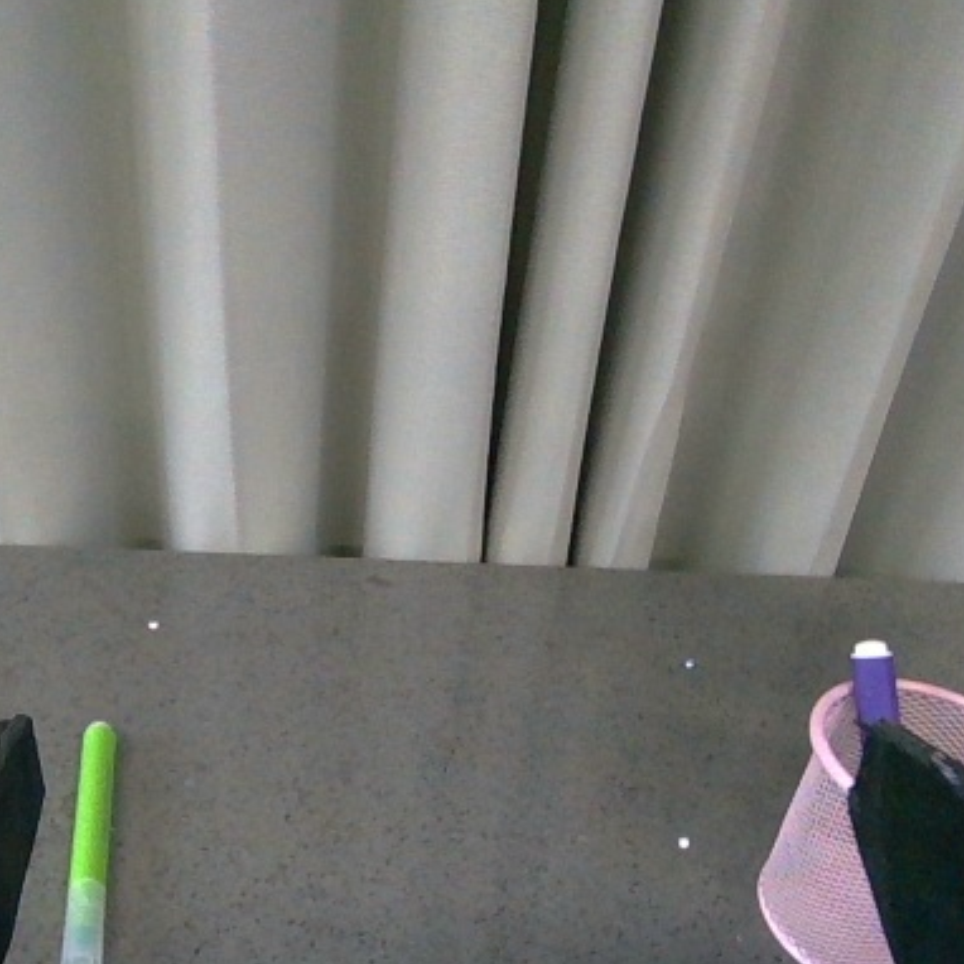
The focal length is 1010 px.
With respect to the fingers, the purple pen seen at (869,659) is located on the right.
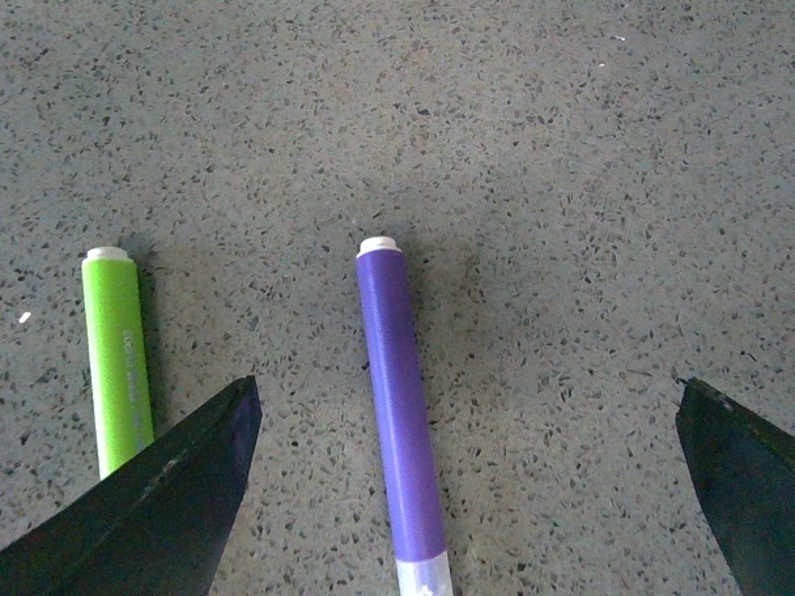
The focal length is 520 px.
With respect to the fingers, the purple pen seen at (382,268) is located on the left.
